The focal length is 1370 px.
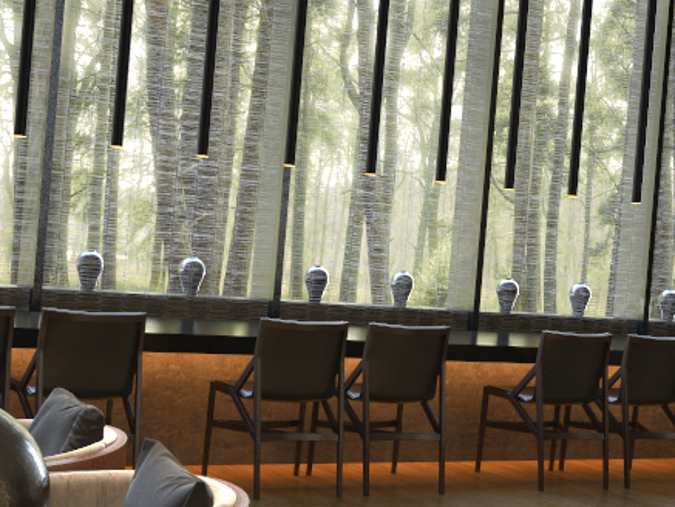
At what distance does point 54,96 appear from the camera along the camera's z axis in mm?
7828

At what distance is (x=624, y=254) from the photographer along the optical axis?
990 cm

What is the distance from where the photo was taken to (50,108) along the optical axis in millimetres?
7823

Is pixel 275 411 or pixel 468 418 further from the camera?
pixel 468 418

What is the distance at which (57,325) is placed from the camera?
588 cm

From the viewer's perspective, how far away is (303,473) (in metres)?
7.03

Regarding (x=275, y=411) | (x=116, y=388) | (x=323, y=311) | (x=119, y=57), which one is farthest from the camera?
(x=323, y=311)

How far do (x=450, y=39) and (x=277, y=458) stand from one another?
2.51 meters

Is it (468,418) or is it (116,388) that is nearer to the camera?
(116,388)

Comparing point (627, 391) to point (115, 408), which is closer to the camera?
point (115, 408)

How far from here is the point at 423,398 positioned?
6823mm

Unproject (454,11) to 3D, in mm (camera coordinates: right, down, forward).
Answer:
(661, -1357, 7658)

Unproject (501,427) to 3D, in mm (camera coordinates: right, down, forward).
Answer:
(891, 945, 7399)

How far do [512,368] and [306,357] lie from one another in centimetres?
190

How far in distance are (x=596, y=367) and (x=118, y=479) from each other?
14.0 ft

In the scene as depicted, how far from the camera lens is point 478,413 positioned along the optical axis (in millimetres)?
7843

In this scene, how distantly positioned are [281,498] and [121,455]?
99.8 inches

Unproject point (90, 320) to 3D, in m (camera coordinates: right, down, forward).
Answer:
(-1.05, 0.29, 5.88)

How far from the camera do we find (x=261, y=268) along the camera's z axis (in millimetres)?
8549

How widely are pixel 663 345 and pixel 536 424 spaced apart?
89 centimetres

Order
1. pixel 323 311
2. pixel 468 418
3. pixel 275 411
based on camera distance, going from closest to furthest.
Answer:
pixel 275 411, pixel 468 418, pixel 323 311

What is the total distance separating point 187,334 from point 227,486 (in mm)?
3319

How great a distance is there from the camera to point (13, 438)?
1.83 m
